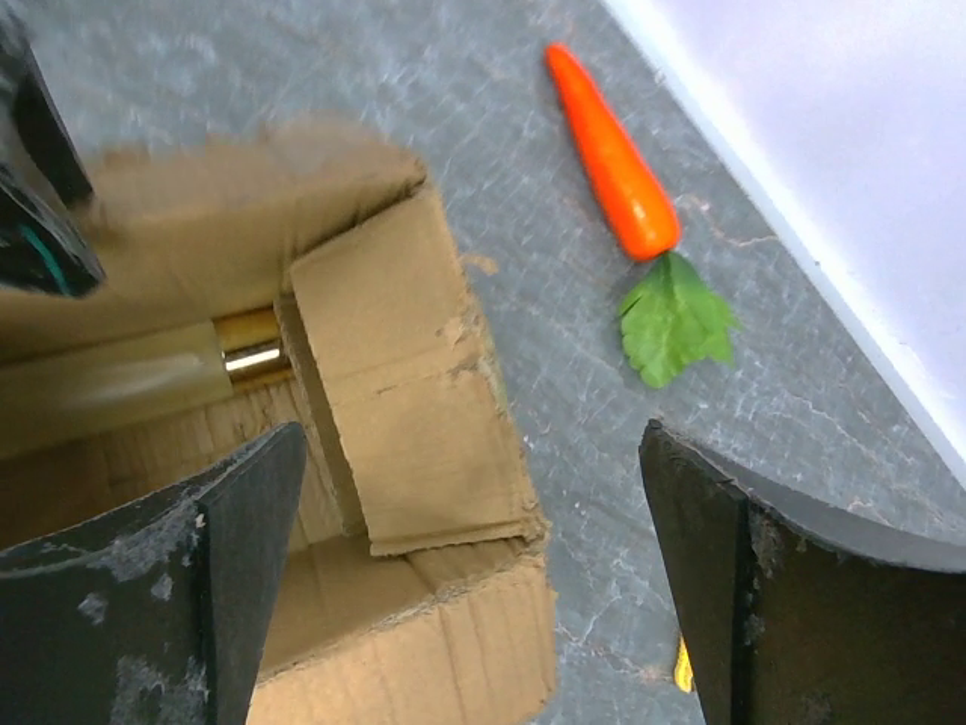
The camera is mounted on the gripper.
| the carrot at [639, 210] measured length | 7 inches |
